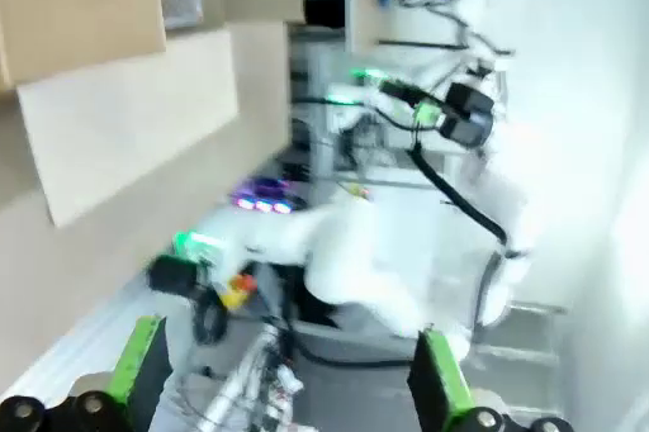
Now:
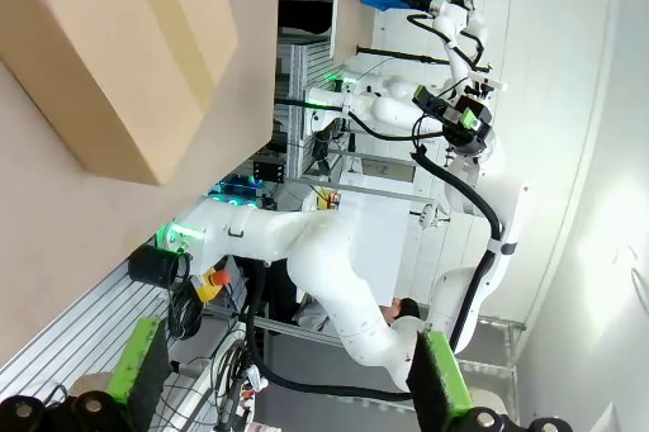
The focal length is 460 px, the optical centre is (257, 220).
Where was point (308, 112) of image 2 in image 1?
[330, 108]
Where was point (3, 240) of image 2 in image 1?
[6, 263]
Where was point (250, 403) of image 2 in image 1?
[285, 405]
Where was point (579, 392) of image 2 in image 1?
[620, 377]
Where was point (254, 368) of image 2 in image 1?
[285, 369]
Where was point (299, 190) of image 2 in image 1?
[327, 188]
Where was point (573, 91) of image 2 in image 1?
[599, 69]
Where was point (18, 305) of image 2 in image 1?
[27, 324]
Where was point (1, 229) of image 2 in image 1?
[4, 253]
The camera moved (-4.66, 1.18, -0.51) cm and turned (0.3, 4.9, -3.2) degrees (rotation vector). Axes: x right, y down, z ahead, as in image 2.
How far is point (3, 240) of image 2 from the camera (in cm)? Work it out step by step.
Same point in image 1: (6, 263)
Lens distortion: too large to triangulate
Depth by eye ≈ 41.4 cm
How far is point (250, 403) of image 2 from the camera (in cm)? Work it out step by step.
Same point in image 1: (285, 405)
Lens distortion: too large to triangulate
Depth by eye ≈ 153.7 cm
